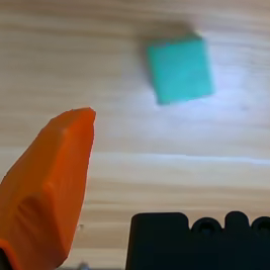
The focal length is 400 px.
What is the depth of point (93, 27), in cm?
29.7
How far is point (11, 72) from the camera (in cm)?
29.8
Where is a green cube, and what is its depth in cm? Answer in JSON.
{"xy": [179, 69], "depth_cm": 27.2}
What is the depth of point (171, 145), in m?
0.329
